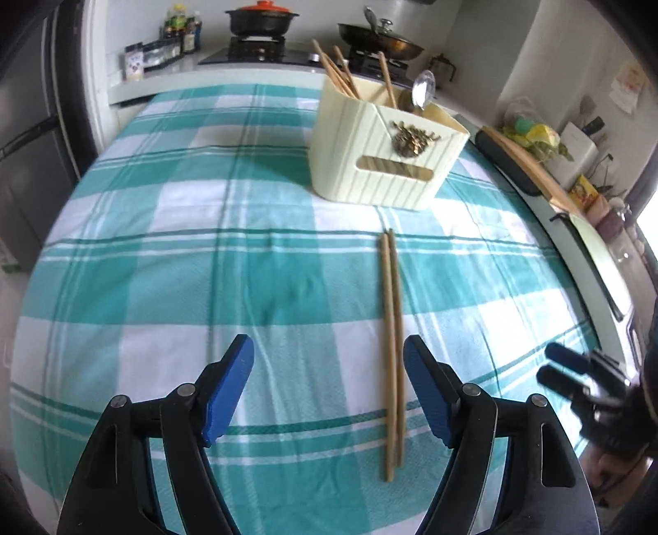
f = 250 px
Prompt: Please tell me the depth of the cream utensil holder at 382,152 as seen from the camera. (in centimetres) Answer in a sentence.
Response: The cream utensil holder at 382,152 appears at a camera distance of 23.6 cm.

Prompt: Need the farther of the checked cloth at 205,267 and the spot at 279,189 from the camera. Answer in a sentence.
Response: Out of the checked cloth at 205,267 and the spot at 279,189, the one further from the camera is the spot at 279,189.

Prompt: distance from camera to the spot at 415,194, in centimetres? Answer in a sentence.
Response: The z-distance from the camera to the spot at 415,194 is 29.0 cm.

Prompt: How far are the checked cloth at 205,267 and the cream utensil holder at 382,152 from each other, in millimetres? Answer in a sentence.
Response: The cream utensil holder at 382,152 lies at a distance from the checked cloth at 205,267 of about 204 mm.

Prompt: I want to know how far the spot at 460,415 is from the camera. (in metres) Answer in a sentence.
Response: From the viewpoint of this photo, the spot at 460,415 is 0.063 m away.

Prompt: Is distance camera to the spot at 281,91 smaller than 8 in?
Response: no

